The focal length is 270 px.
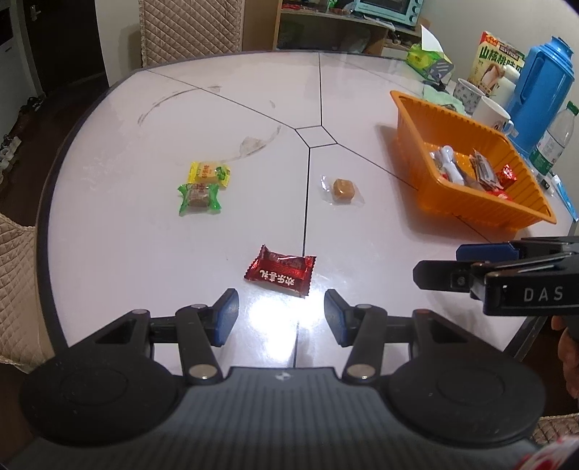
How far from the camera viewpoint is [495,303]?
8.8 cm

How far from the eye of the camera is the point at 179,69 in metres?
0.455

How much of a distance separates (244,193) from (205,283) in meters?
0.106

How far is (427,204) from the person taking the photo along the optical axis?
29.1 cm

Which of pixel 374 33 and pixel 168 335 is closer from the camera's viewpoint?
pixel 168 335

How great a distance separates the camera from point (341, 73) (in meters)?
0.519

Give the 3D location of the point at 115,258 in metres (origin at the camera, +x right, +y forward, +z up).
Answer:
(-0.157, 0.217, -0.028)

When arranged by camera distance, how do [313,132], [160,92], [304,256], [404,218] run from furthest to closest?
[160,92]
[313,132]
[404,218]
[304,256]

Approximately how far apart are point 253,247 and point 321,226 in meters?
0.072

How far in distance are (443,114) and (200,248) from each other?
0.409 metres

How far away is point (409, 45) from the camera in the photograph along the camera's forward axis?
3.693ft

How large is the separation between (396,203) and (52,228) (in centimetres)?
40.4

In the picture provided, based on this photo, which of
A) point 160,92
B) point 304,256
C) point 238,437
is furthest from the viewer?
point 160,92

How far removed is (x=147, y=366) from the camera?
5.7cm

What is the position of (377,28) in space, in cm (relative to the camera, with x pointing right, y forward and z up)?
(47.1, 101.0, 99.8)

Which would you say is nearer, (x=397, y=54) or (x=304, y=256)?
(x=304, y=256)

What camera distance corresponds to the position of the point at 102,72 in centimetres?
188.3

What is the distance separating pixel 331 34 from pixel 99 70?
221.0cm

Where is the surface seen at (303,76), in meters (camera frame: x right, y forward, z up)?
(0.041, 0.479, 0.306)

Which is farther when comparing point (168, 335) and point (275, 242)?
point (275, 242)

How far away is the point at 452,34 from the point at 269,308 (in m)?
1.541

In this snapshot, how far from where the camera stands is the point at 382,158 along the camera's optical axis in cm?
34.7

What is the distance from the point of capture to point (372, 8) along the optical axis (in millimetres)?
929
